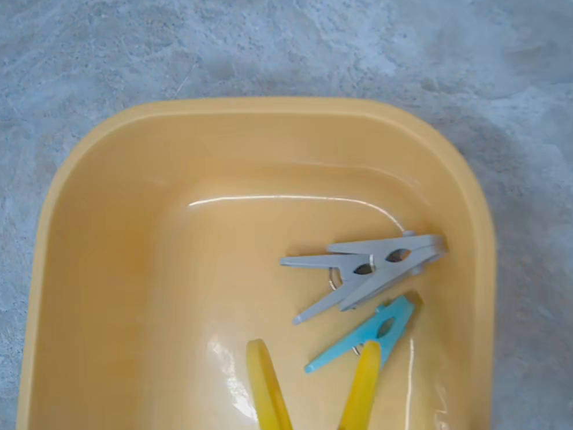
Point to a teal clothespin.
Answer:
(374, 332)

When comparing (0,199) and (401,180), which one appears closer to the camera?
(401,180)

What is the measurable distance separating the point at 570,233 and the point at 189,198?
0.183 m

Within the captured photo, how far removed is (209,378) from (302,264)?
7.2 cm

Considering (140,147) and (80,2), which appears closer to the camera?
(140,147)

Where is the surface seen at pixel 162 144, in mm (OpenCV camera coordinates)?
(-51, -26, 169)

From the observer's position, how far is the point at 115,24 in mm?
252

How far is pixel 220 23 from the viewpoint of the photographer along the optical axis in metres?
0.233

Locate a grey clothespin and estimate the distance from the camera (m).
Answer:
[366, 269], 0.175 m

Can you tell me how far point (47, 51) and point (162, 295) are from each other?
0.163m

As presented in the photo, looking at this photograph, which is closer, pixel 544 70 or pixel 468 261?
pixel 468 261

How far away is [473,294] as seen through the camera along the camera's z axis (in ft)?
0.375

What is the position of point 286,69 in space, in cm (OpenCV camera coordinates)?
(0.1, -7.1, 21.8)

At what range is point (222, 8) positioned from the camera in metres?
0.235

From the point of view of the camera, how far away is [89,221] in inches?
6.72

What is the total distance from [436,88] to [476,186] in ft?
0.304

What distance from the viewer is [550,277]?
6.54 inches

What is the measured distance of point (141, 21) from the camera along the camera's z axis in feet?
0.810

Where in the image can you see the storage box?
(55, 317)

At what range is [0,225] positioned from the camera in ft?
0.812
